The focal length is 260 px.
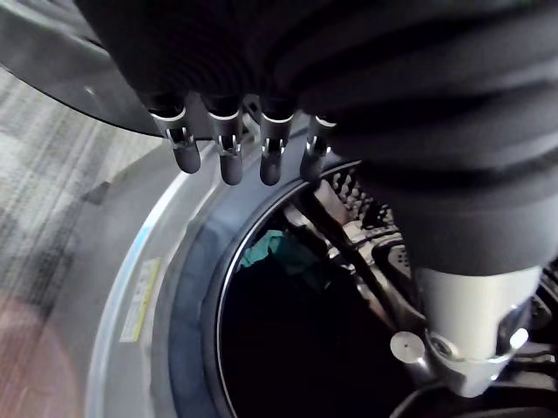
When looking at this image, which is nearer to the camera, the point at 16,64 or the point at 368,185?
the point at 368,185

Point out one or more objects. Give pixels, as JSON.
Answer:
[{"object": "teal cloth", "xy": [265, 246]}]

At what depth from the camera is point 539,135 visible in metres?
0.05

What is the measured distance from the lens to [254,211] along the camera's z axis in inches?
12.55

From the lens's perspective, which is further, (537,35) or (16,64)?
(16,64)

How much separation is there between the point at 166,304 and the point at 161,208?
5.11 inches

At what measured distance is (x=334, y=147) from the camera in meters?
0.08

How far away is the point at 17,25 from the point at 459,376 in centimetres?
35.8

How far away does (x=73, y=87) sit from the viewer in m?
0.24

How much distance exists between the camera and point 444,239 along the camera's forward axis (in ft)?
0.22

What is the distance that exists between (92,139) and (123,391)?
47.9cm

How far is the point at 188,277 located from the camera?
0.29m

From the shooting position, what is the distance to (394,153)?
6.1 centimetres

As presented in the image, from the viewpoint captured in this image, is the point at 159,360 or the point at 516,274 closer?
the point at 516,274

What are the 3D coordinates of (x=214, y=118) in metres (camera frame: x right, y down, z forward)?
(-0.034, -0.047, 0.127)

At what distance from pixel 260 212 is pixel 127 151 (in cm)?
42.9

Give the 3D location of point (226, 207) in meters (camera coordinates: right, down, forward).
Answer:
(-0.071, -0.011, 0.314)

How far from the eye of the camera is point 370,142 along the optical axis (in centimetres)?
6.4
